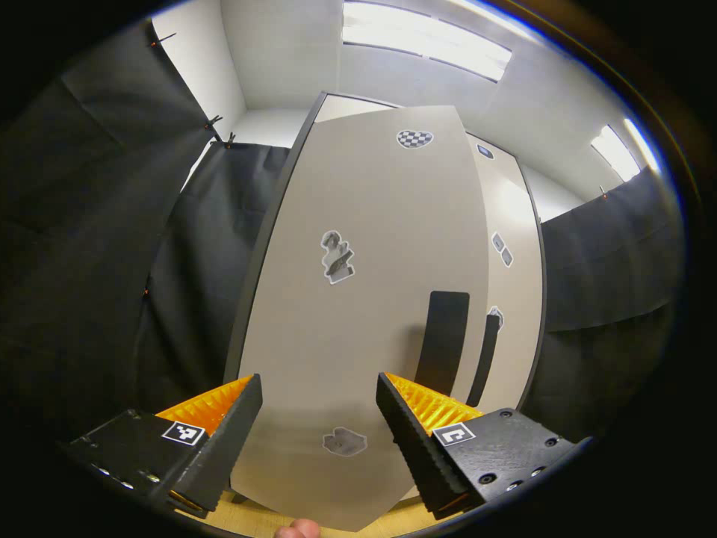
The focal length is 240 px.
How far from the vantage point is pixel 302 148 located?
0.318 metres

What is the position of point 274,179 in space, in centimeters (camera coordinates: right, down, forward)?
(-32.8, -41.2, 85.5)

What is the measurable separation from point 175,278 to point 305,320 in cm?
64.3

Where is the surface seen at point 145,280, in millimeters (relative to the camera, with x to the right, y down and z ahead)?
(-660, 39, 523)

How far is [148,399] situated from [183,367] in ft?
0.751

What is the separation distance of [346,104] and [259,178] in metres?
0.587

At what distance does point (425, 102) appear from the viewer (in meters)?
1.442

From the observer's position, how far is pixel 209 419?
0.229 feet

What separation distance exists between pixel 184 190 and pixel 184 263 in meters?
0.337

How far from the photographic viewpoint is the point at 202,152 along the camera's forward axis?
28.45 inches

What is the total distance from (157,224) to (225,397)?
0.780 metres

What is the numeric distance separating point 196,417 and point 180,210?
87.0 centimetres

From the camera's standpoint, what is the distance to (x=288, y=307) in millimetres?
241

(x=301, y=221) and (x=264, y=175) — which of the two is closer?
(x=301, y=221)

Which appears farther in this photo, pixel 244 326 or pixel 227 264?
pixel 227 264

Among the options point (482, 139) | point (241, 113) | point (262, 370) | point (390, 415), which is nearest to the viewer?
point (390, 415)

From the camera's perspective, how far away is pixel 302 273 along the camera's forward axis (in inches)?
9.86

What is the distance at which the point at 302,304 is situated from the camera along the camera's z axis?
239mm

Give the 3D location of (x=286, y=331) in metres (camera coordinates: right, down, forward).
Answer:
(-0.074, 0.075, 0.234)

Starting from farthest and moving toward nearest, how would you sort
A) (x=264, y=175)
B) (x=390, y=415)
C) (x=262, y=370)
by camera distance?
(x=264, y=175) > (x=262, y=370) > (x=390, y=415)

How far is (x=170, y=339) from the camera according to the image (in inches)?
21.61

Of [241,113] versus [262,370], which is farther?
[241,113]

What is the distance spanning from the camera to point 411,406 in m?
0.100
